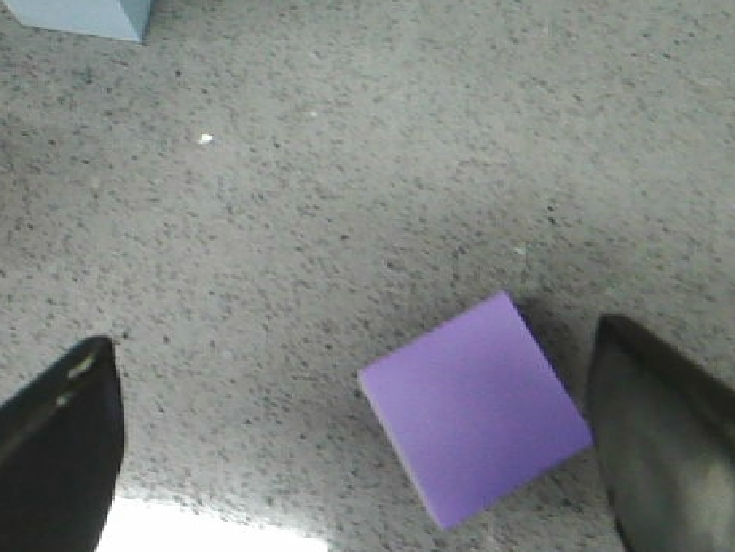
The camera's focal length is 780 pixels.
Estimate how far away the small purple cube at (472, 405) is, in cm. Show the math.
Real size ≈ 5.8 cm
Opposite edges: (432, 332), (517, 486)
Size in the image = √((517 − 432)² + (486 − 332)²) = 176 px
Distance = focal length × real size ÷ size in the image = 780 × 5.8 ÷ 176 = 25.7 cm
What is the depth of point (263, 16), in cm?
38.9
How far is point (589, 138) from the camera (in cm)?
36.9
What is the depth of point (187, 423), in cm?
33.1
